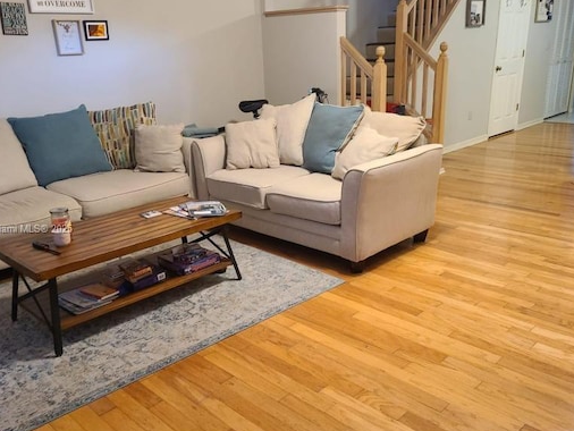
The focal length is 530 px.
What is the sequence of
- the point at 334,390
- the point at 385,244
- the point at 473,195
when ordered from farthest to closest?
1. the point at 473,195
2. the point at 385,244
3. the point at 334,390

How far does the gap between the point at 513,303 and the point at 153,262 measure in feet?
6.39

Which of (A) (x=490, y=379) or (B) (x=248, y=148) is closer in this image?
(A) (x=490, y=379)

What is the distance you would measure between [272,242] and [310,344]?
1403mm

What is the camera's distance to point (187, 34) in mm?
4829

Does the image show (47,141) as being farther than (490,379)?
Yes

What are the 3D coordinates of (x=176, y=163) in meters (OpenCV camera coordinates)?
(-0.81, -0.38, 3.92)

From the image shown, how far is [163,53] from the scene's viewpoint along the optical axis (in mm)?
4688

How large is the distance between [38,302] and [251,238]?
1.63m

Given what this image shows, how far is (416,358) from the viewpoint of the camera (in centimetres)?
227

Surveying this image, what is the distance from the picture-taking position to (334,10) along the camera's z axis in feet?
15.8

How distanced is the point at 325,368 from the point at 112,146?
2.59 m

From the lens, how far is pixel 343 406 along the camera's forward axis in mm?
1991

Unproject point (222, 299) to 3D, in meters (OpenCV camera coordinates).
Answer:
(-0.35, 0.46, 2.85)

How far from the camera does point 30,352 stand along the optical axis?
7.89ft

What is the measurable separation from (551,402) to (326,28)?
12.6ft

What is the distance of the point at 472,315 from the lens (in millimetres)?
2609

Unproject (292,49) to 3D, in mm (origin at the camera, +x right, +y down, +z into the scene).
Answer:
(50, -1617, 5215)

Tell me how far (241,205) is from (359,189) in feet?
3.47

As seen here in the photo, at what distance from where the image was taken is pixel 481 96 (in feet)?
22.0

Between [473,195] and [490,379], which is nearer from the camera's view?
[490,379]

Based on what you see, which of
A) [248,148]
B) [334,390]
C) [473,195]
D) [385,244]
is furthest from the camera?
[473,195]

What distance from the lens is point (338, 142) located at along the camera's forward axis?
3.57 meters
